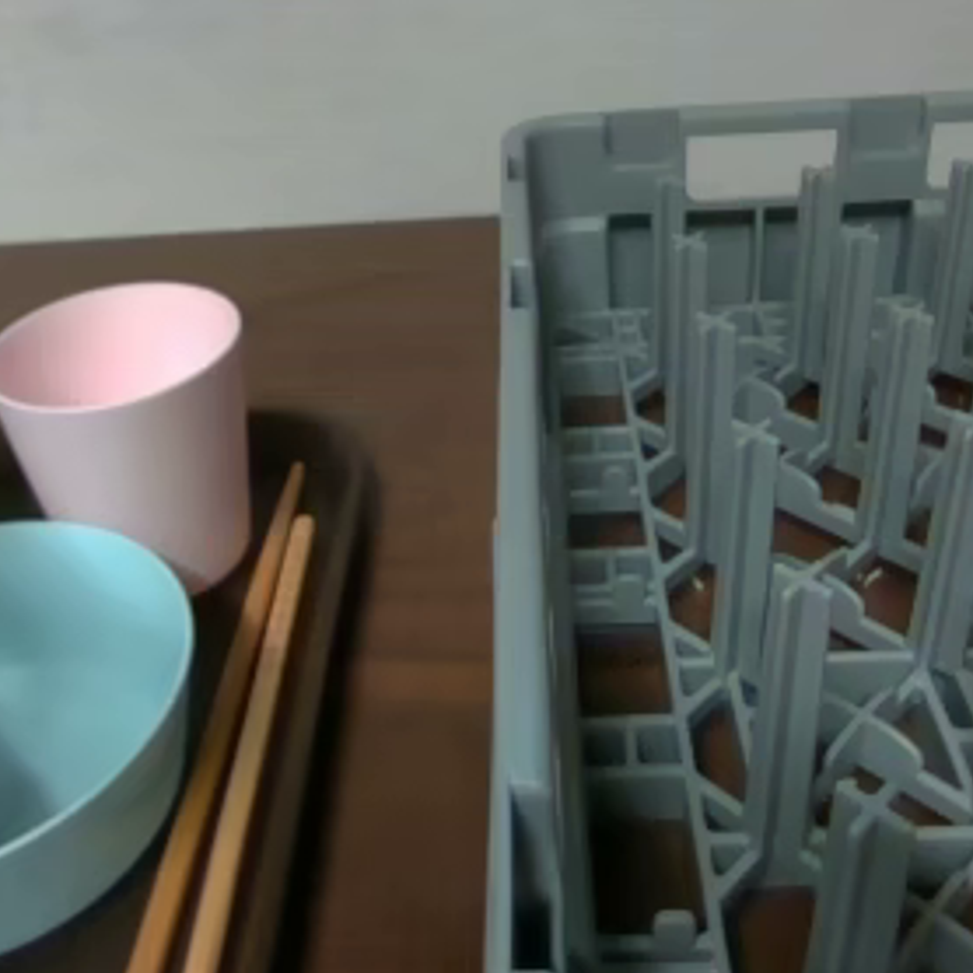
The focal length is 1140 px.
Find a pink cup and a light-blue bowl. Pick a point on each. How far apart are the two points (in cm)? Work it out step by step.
Pink cup: pixel (110, 369), depth ~ 37.5 cm
Light-blue bowl: pixel (15, 624), depth ~ 33.4 cm
Difference in the image plane ~ 7.7 cm
Depth difference = 37.5 - 33.4 = 4.1 cm
Distance = sqrt(difference in the image plane**2 + depth difference**2) = sqrt(7.7**2 + 4.1**2) = 8.7 cm
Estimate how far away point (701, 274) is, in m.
0.42
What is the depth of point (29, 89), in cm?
59.9
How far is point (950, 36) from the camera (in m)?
0.57
